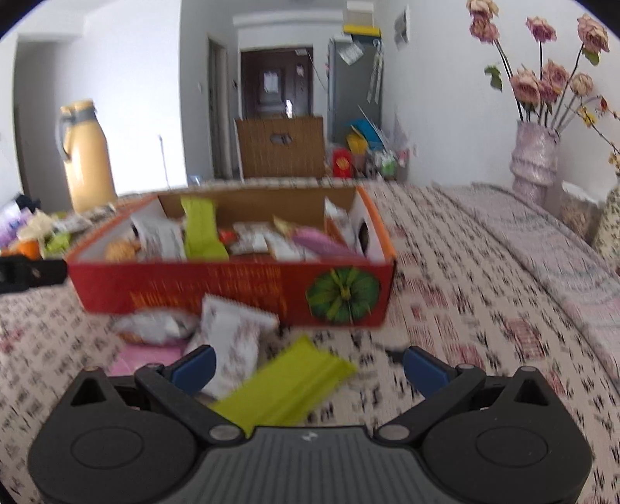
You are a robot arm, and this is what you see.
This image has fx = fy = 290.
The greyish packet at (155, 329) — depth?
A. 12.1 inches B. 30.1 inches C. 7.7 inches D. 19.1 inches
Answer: C
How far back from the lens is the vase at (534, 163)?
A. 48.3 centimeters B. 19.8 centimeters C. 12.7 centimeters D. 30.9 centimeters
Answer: A
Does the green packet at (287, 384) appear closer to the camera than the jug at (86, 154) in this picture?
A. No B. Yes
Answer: B
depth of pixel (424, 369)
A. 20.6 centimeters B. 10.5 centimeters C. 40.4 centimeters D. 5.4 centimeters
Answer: B
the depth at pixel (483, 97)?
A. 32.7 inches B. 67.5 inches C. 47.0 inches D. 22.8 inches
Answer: A
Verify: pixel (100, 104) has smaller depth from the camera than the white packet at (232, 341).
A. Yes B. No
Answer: B
